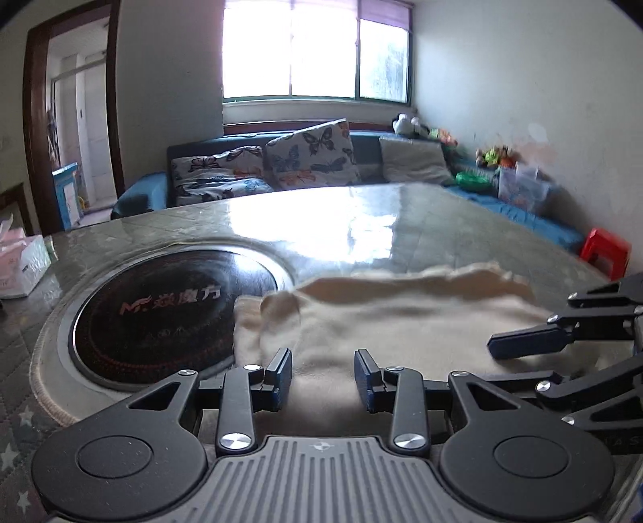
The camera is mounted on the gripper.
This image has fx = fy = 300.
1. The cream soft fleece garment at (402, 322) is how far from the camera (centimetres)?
21.2
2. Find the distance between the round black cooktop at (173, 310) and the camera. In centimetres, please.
26.7
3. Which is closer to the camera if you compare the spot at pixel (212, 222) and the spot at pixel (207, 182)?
spot at pixel (212, 222)
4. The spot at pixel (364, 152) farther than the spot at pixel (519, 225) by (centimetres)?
161.2
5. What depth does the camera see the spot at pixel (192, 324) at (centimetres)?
25.0
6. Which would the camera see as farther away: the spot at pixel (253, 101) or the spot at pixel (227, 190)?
spot at pixel (253, 101)
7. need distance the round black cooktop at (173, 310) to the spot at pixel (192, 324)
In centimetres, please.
3.6
